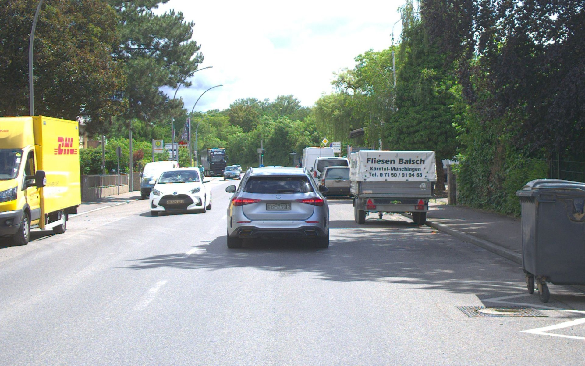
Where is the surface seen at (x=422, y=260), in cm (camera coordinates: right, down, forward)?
(211, 128, 1663)

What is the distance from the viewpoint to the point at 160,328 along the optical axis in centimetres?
979

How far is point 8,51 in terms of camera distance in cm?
3826

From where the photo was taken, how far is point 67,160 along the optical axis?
2476 cm

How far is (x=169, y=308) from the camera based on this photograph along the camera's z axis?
35.9ft

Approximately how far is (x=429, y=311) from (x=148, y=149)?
204 feet

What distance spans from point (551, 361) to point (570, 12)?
12.1 m

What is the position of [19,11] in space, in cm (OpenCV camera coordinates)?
(-1026, -631, 3946)

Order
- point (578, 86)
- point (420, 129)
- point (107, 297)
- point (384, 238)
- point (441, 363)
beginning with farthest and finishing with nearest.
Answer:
point (420, 129)
point (384, 238)
point (578, 86)
point (107, 297)
point (441, 363)

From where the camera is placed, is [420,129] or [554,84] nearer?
[554,84]

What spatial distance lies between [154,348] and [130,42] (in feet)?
135

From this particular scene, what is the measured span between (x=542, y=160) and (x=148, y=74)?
1089 inches

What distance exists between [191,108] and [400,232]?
30.5m

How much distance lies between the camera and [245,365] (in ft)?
26.0

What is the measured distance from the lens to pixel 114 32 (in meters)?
44.8

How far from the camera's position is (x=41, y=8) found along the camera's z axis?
39455 mm

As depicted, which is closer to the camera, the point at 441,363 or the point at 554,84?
the point at 441,363

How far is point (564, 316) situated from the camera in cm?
1053

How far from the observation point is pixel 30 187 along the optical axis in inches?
845

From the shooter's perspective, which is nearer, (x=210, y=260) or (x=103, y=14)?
(x=210, y=260)

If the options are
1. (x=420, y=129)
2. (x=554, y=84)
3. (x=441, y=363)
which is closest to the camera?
(x=441, y=363)

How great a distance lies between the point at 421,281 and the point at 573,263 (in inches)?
112

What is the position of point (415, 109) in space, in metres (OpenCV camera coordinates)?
(5.14, -2.86, 42.96)
